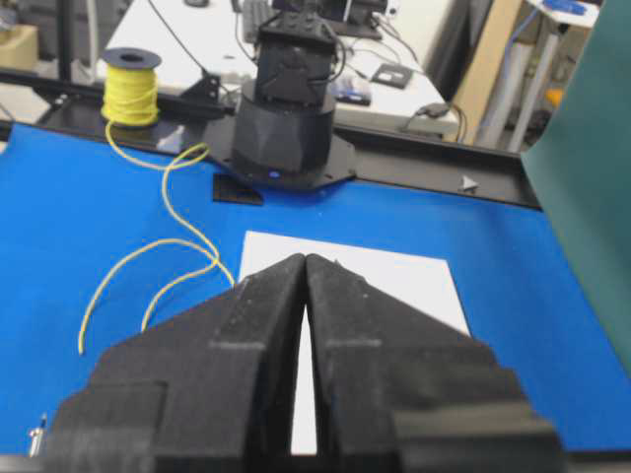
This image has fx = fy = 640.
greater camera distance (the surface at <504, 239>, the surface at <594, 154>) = surface at <504, 239>
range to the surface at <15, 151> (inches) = 30.0
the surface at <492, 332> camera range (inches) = 24.2
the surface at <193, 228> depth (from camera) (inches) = 26.7
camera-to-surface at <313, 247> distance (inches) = 27.1
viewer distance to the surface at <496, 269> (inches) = 28.3
